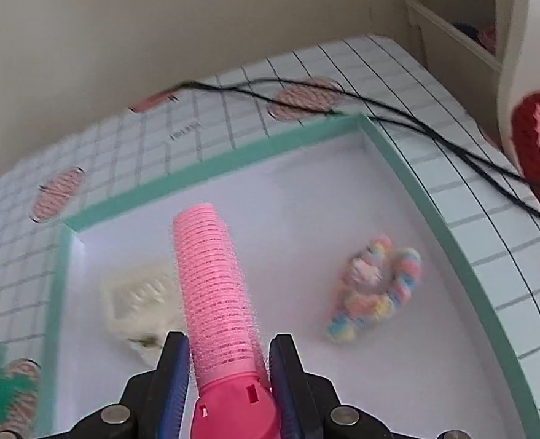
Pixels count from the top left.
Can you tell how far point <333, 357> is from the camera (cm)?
17.5 cm
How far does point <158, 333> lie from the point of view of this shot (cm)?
18.0 cm
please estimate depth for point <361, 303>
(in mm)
162 mm
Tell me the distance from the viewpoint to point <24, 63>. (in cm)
40.3 cm
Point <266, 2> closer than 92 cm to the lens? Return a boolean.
true
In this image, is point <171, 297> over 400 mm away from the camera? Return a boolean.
false
